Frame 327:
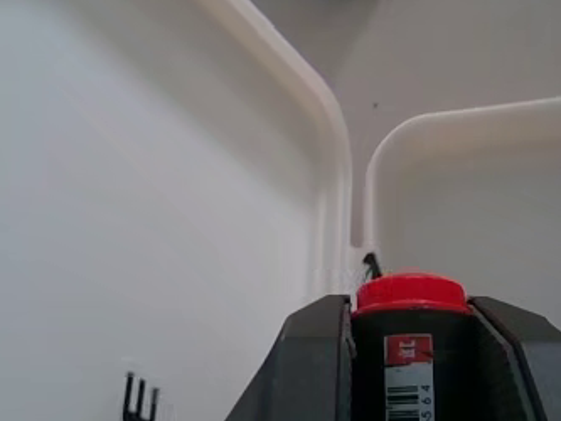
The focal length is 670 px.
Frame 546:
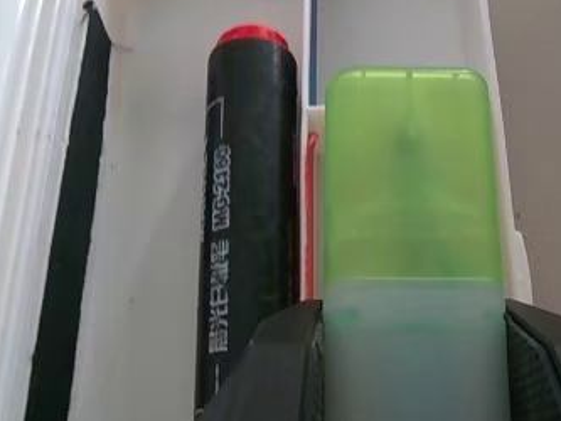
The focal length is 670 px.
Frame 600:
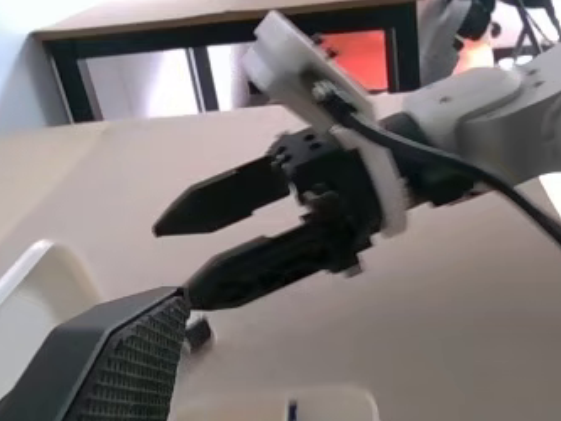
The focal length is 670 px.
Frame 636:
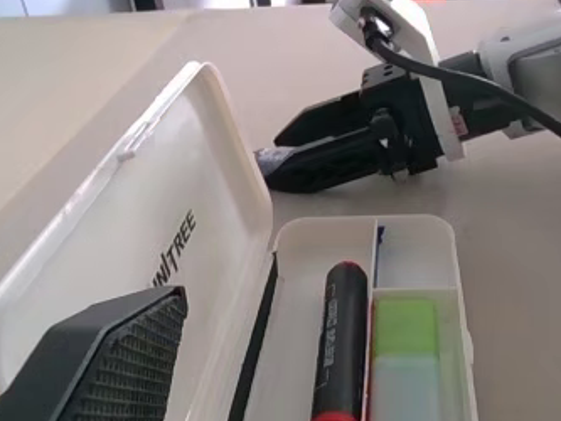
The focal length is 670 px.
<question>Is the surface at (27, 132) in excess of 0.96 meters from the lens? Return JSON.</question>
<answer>{"answer": false}</answer>
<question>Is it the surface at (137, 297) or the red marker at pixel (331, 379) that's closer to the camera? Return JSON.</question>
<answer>{"answer": "surface at (137, 297)"}</answer>
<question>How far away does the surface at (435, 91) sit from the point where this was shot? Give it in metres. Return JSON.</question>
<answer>{"answer_m": 0.345}</answer>
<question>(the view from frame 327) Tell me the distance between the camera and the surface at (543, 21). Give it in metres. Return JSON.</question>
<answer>{"answer_m": 0.165}</answer>
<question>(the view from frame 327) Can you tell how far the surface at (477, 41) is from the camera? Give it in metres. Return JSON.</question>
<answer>{"answer_m": 0.171}</answer>
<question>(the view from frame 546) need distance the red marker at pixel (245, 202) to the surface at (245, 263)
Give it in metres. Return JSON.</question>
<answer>{"answer_m": 0.011}</answer>
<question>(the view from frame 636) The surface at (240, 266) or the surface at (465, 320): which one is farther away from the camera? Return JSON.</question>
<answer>{"answer": "surface at (240, 266)"}</answer>
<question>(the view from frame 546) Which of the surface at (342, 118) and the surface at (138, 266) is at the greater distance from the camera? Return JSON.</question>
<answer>{"answer": "surface at (138, 266)"}</answer>
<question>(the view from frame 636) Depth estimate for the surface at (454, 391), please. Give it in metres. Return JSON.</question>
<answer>{"answer_m": 0.228}</answer>
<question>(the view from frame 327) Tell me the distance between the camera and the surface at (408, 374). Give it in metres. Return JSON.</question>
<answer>{"answer_m": 0.082}</answer>
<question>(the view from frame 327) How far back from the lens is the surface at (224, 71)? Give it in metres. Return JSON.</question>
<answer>{"answer_m": 0.168}</answer>
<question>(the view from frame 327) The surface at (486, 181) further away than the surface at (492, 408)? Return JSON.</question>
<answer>{"answer": true}</answer>
